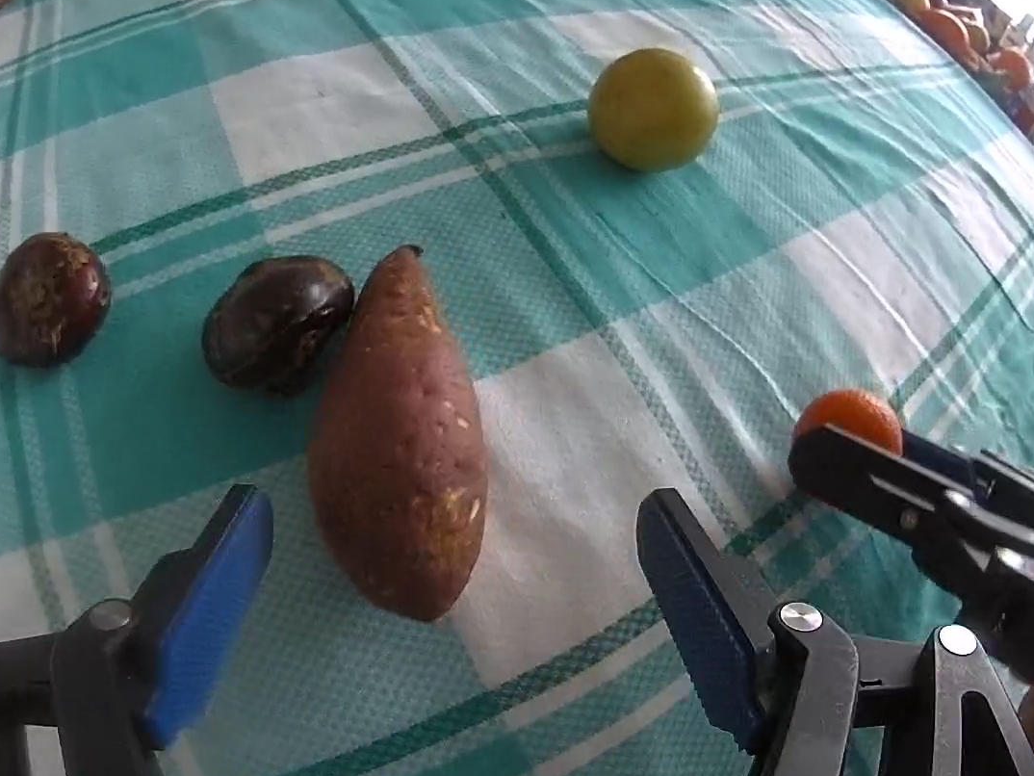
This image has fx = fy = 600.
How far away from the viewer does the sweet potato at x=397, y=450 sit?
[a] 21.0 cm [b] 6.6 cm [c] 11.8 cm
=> c
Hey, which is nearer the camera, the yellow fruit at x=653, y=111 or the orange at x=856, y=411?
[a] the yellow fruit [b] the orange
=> b
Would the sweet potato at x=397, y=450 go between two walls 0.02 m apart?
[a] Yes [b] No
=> b
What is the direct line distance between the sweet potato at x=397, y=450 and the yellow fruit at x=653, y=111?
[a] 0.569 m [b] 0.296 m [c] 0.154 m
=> c
